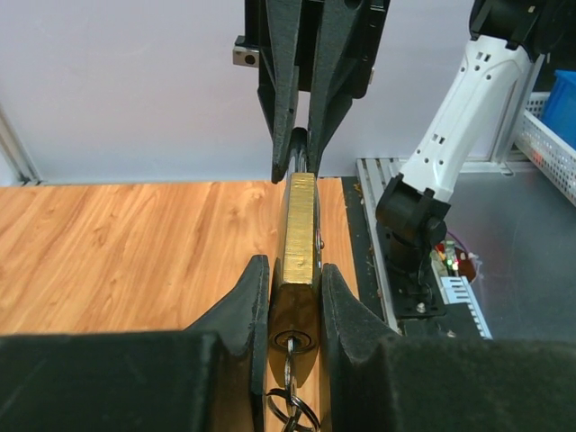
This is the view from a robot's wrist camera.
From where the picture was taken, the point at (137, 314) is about 547 millimetres away.
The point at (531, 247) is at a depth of 604 millimetres.
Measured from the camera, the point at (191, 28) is 678 millimetres away.
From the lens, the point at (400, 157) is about 834 millimetres away.
